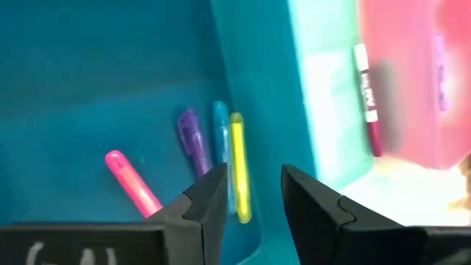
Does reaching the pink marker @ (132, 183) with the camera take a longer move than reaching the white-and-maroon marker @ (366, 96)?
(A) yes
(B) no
B
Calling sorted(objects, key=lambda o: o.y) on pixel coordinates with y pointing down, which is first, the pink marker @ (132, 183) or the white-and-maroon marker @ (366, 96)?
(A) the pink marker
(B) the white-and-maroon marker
B
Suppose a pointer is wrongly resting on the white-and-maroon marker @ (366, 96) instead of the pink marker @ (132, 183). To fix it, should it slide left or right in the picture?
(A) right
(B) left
B
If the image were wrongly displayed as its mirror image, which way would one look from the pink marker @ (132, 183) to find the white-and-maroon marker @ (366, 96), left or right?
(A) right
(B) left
B
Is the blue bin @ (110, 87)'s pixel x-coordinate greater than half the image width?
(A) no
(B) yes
A
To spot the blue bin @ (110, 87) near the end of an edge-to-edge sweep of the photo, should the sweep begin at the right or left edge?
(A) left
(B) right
B
